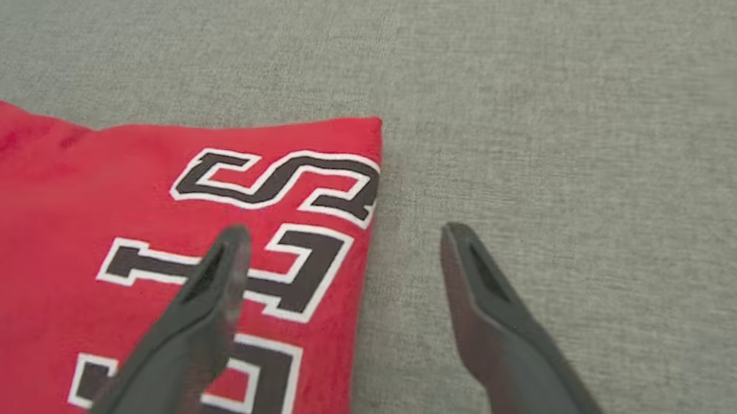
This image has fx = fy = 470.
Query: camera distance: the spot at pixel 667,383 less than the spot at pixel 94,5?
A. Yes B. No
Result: A
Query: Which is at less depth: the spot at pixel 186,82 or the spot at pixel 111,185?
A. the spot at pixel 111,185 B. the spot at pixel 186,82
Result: A
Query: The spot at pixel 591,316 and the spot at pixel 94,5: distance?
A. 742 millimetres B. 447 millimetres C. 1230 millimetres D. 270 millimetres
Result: D
